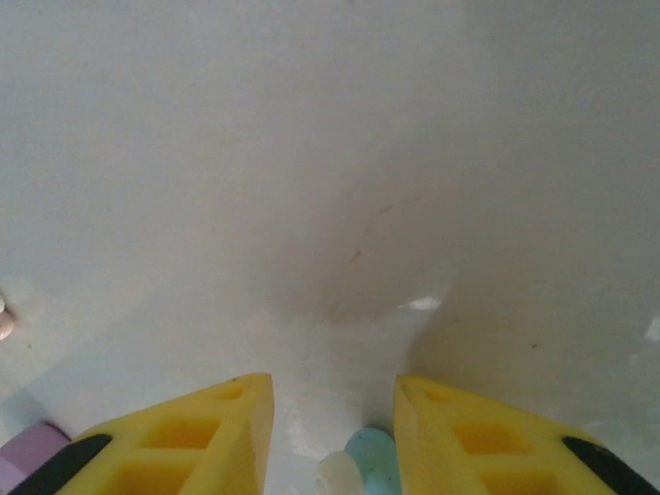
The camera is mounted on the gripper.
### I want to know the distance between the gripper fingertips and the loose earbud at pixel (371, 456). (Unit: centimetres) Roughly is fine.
2 centimetres

